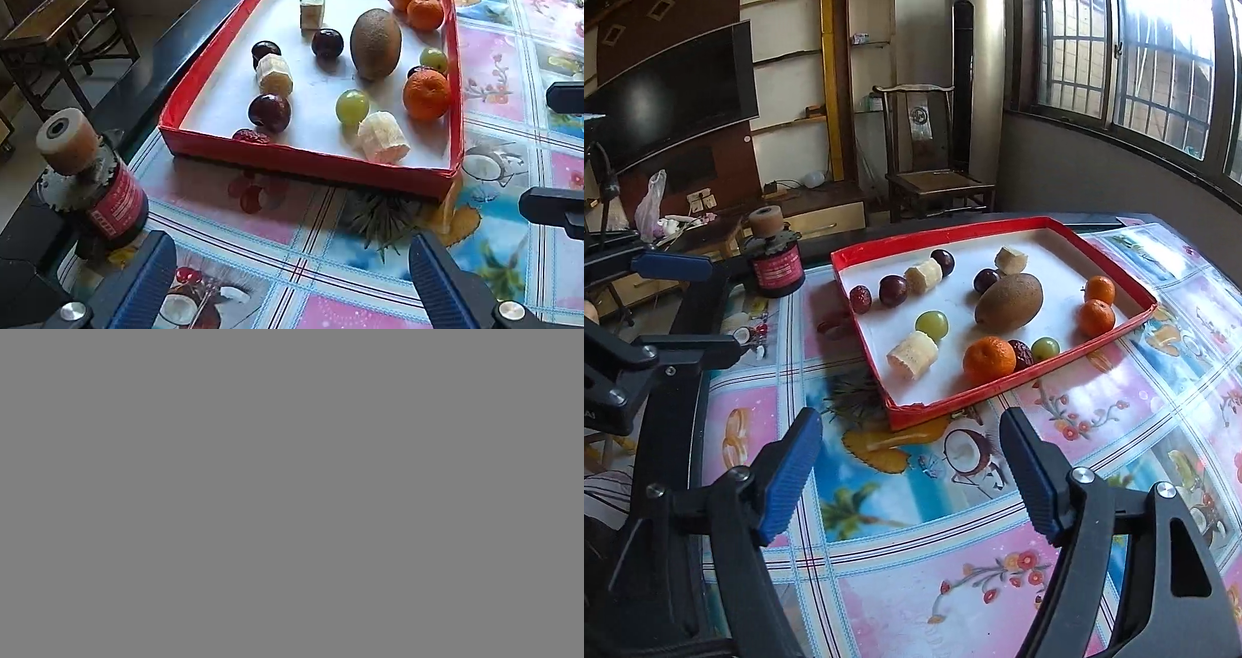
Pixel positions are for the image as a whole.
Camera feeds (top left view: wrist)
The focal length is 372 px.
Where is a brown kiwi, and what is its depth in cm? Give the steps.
Pixel: (375, 43)
Opposite edges: (349, 46), (401, 46)
Size in the image = 401 - 349 = 52 px
True size ≈ 3.9 cm
Depth = focal length · true size / size in the image = 372 · 3.9 / 52 = 27.9 cm
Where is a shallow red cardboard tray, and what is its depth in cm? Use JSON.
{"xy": [454, 66], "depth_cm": 26.3}
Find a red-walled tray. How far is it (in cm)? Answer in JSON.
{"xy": [201, 85], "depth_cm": 29.0}
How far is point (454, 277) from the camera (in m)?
0.084
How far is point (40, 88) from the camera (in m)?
1.519
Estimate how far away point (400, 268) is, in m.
0.189
